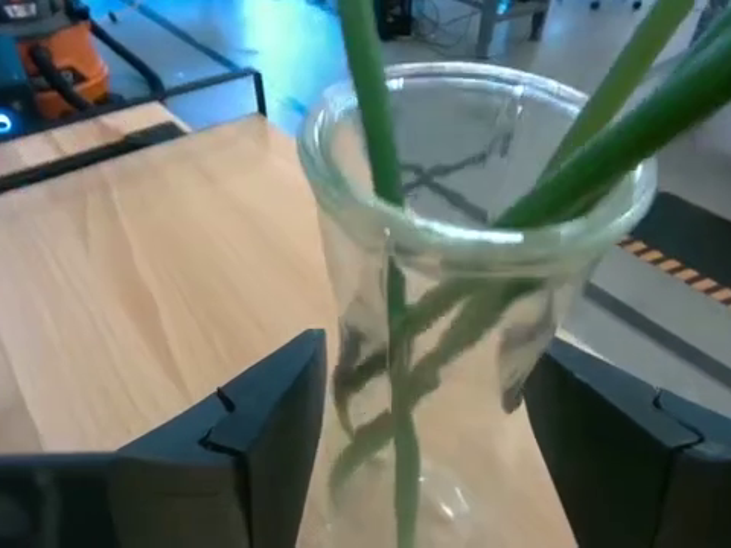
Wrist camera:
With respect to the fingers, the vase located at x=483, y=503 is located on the right.
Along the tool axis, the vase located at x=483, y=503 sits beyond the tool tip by 3 cm.
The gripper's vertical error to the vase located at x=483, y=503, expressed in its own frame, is 8 cm down.
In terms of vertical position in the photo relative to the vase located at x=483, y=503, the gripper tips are further up.
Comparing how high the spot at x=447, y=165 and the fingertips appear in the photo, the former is higher.
